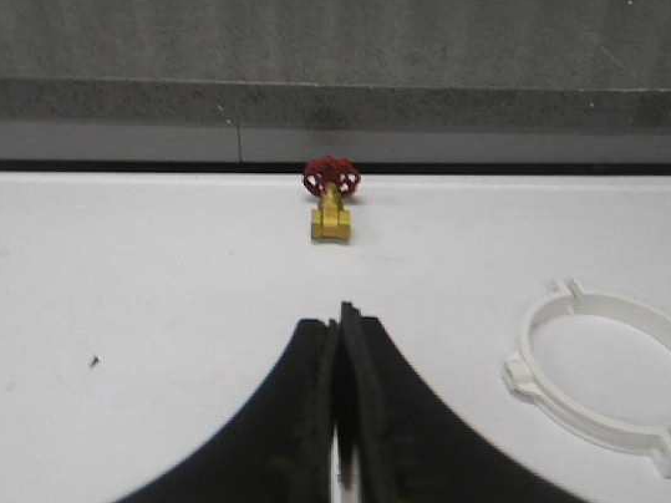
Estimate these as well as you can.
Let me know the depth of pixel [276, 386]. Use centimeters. about 9.4 centimeters
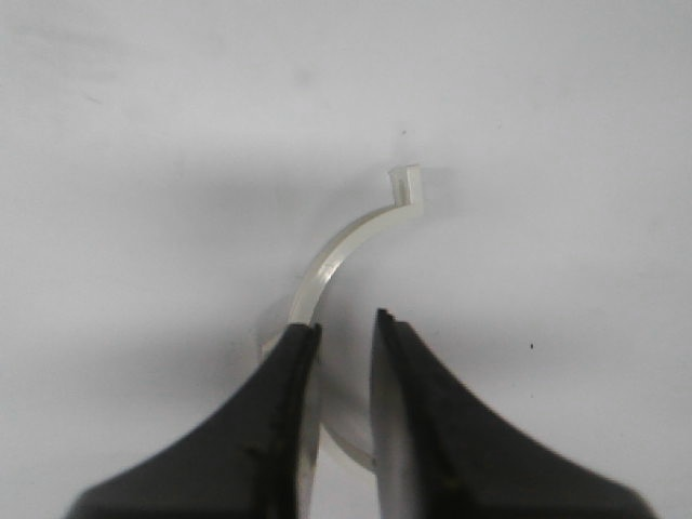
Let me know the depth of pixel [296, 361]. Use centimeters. about 10.3 centimeters
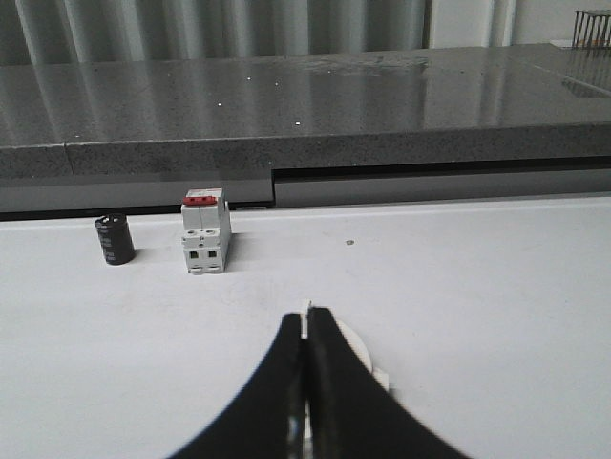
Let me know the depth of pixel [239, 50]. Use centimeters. about 105.1 centimeters
